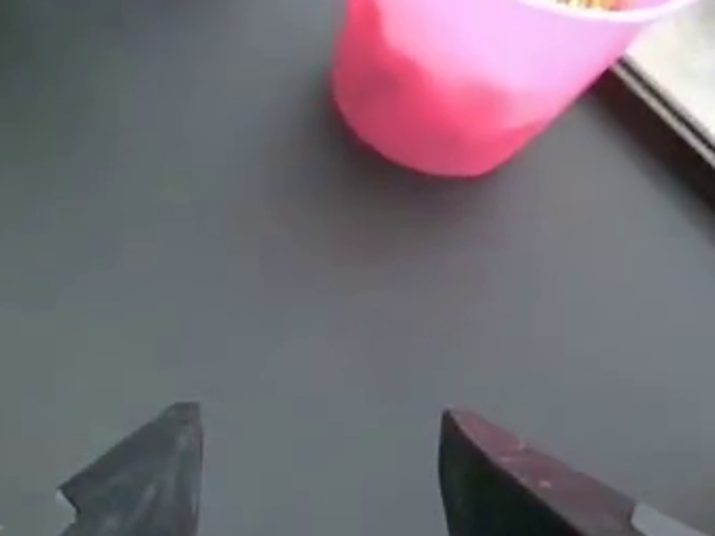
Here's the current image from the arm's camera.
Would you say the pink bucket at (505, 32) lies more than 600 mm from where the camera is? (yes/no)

no

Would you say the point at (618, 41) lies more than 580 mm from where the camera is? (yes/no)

no

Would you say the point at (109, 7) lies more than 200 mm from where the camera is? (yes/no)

yes

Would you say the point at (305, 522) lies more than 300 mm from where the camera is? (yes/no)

no

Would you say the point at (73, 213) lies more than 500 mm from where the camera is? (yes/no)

no

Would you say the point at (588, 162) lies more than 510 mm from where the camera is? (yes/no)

no

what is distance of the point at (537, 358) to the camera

324 mm

